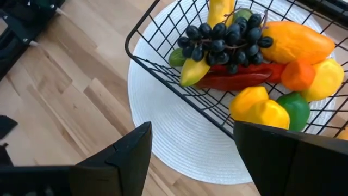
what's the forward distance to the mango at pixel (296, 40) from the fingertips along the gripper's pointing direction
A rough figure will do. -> around 168 millimetres
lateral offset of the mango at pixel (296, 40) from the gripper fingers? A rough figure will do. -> 161 millimetres to the right
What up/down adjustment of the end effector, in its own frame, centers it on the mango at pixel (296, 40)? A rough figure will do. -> 46 millimetres up
